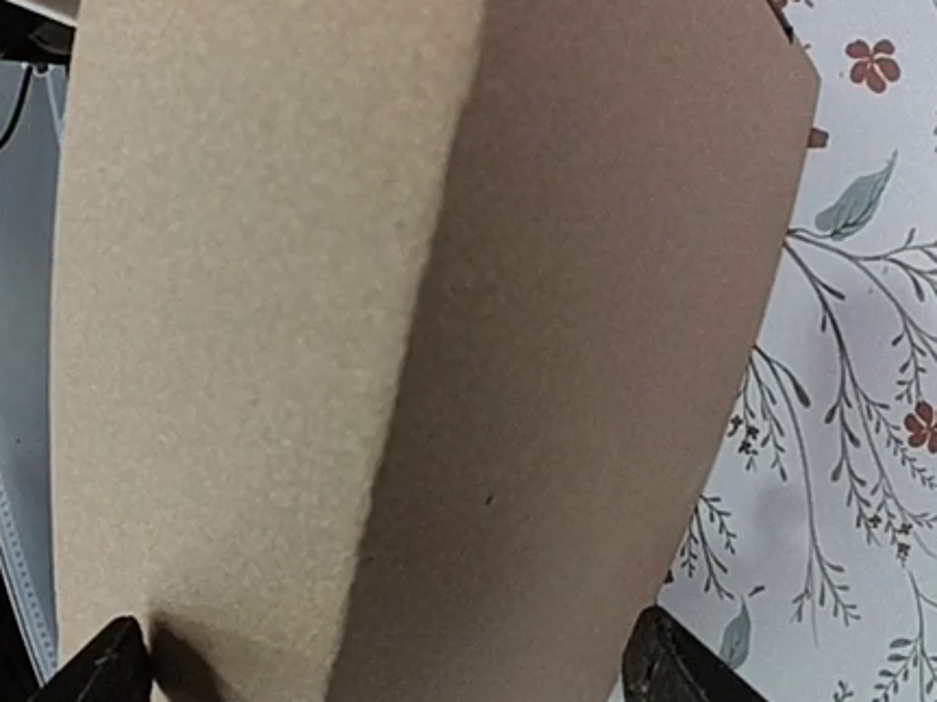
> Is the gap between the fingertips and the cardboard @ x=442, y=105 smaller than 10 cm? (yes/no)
Yes
